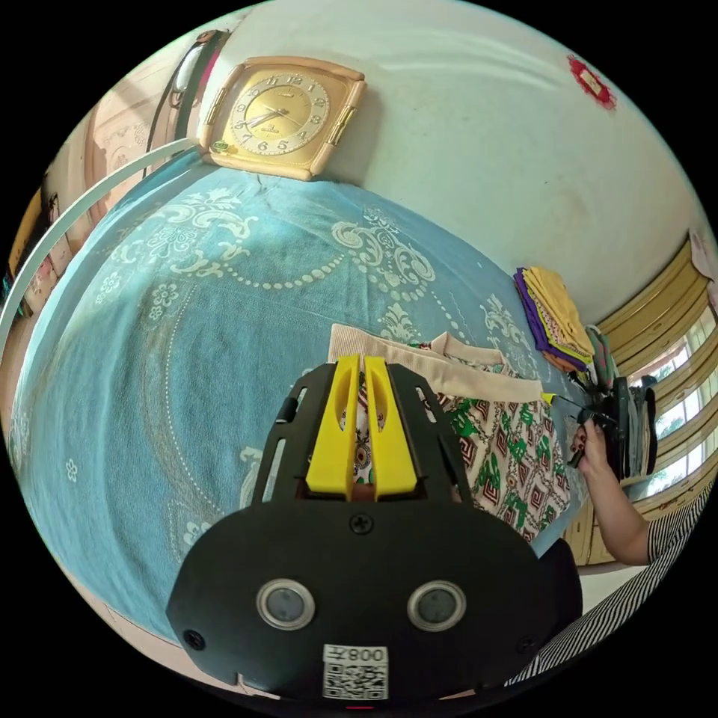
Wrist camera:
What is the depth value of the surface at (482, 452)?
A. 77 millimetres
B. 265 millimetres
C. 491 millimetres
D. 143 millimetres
B
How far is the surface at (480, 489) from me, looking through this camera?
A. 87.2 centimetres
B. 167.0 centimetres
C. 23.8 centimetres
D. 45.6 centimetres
C
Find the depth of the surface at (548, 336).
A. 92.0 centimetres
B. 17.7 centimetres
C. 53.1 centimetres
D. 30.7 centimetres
C
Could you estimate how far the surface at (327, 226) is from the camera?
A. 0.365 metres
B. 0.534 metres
A
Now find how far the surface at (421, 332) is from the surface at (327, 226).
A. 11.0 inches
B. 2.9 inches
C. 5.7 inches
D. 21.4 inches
A
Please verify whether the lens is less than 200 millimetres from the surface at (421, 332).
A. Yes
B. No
B
